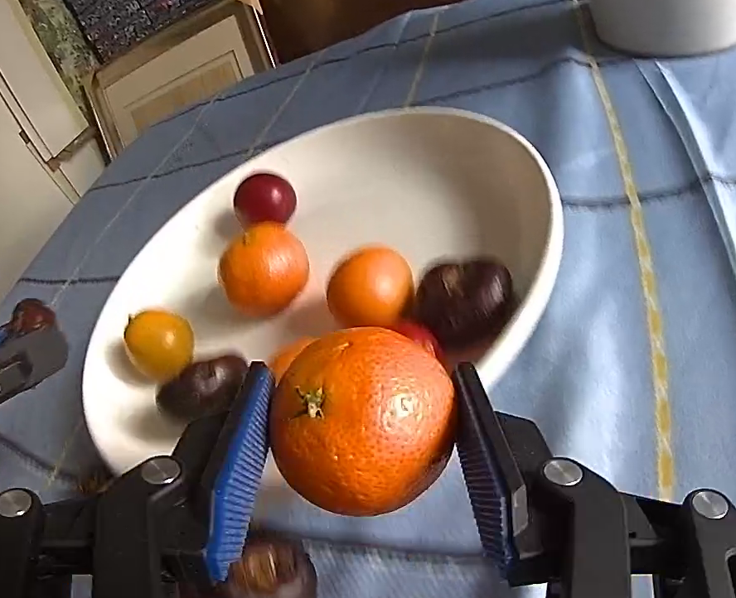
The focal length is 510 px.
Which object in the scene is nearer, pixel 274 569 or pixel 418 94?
pixel 274 569

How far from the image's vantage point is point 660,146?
24.1 cm

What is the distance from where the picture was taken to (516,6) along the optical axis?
1.515 feet

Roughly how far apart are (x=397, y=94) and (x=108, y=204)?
1.156ft

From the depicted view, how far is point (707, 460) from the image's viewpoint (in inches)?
5.33

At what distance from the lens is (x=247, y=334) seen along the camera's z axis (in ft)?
0.87

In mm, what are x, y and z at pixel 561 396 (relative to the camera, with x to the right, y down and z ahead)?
(71, 37, 176)

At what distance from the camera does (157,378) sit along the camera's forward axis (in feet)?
0.83

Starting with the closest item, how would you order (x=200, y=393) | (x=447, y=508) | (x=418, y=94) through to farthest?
(x=447, y=508) < (x=200, y=393) < (x=418, y=94)

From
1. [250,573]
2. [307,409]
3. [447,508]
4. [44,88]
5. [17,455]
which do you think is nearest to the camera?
[307,409]

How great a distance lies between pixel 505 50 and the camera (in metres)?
0.40

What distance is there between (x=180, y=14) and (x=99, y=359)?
53.24 inches

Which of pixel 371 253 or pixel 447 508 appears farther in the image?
pixel 371 253

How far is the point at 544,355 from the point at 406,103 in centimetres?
28.2

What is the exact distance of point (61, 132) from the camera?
1.31 meters

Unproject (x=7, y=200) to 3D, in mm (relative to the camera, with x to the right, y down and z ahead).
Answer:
(-1016, -251, 1155)

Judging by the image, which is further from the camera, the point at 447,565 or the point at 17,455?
the point at 17,455

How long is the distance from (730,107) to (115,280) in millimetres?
477

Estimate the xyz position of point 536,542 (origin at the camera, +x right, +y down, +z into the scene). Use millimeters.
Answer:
(26, 38, 70)

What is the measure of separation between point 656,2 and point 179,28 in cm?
124.7

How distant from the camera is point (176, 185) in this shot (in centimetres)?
47.9

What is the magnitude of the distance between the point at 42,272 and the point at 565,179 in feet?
1.71

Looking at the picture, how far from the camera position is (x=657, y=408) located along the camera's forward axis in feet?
0.51
